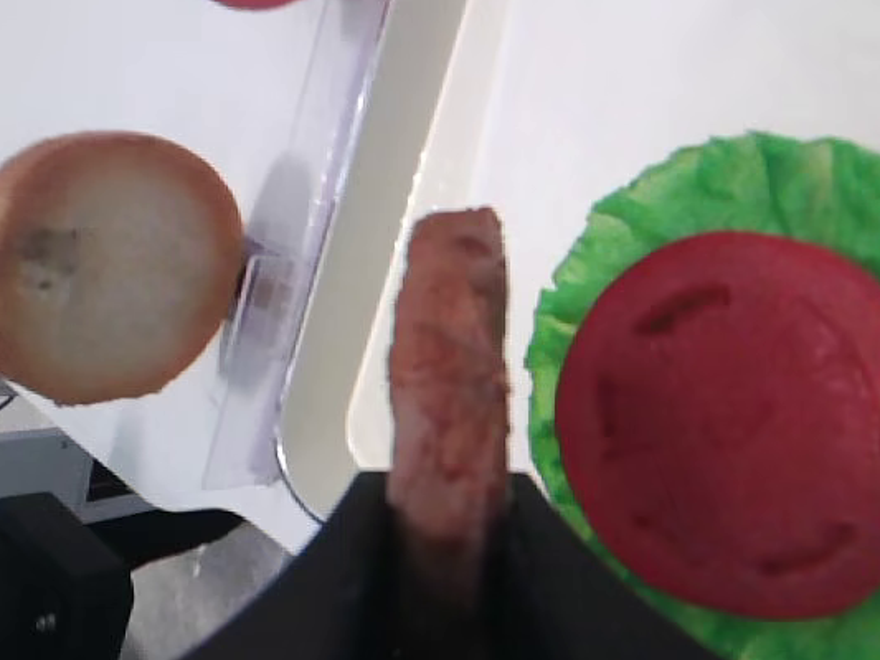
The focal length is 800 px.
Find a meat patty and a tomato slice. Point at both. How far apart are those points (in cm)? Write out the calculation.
Meat patty: pixel (448, 482), depth ~ 9.9 cm
Tomato slice: pixel (753, 421), depth ~ 17.0 cm
Offset across the image ~ 6.4 cm
Depth offset = 17.0 - 9.9 = 7.1 cm
Total distance = sqrt(offset across the image**2 + depth offset**2) = sqrt(6.4**2 + 7.1**2) = 9.6 cm
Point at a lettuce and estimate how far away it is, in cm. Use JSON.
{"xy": [847, 198], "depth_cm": 16.8}
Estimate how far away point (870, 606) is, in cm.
16.5
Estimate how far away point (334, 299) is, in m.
0.265
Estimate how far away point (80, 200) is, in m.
0.249
